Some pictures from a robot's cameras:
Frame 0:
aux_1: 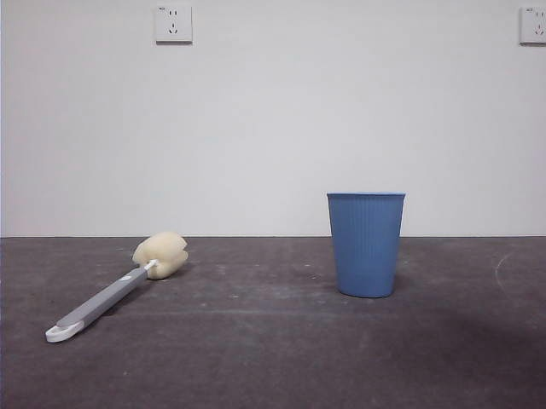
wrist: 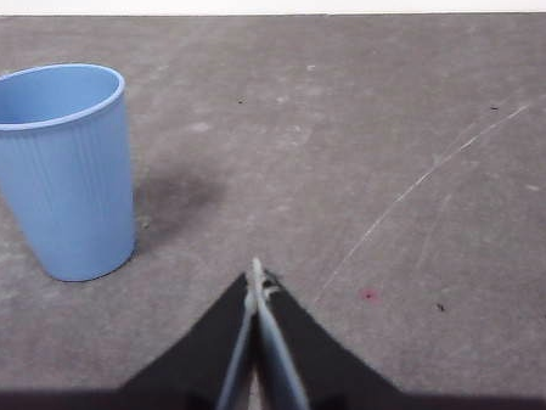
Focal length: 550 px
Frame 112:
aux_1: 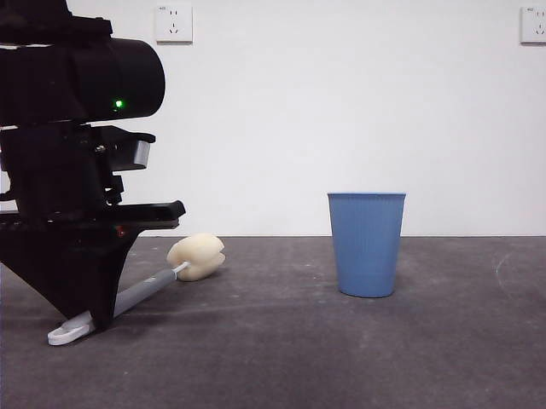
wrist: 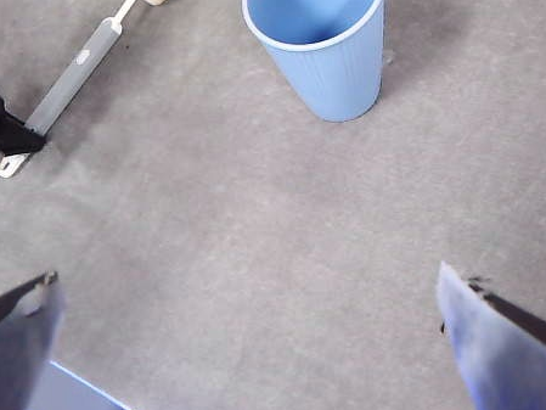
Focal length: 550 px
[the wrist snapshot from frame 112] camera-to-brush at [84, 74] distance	484 millimeters
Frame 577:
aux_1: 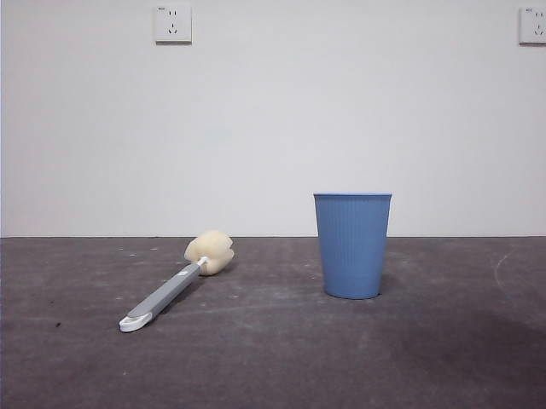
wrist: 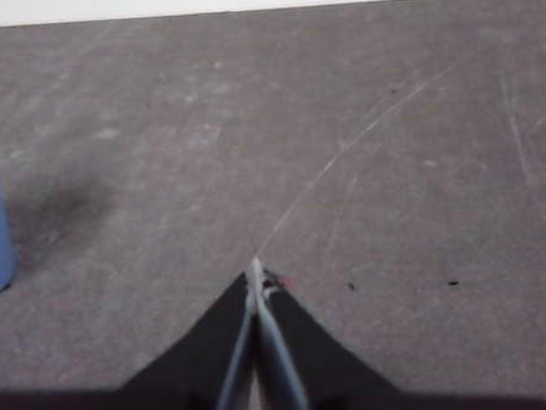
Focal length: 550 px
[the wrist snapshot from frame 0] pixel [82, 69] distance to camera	314 millimeters
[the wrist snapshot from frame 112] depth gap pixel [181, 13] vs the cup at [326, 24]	89 millimeters
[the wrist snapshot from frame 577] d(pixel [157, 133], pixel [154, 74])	130 millimeters
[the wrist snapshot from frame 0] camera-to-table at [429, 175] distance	393 millimeters
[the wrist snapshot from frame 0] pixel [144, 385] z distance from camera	81 millimeters
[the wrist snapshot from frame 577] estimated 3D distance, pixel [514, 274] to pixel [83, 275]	239 millimeters
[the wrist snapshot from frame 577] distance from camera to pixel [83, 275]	319 millimeters
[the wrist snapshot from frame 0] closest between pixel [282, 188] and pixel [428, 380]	pixel [428, 380]
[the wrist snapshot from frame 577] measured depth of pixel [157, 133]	456 millimeters
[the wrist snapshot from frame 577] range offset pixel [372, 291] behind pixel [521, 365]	41 millimeters
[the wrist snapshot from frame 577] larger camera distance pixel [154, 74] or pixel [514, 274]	pixel [154, 74]
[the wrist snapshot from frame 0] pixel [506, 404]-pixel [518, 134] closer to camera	pixel [506, 404]
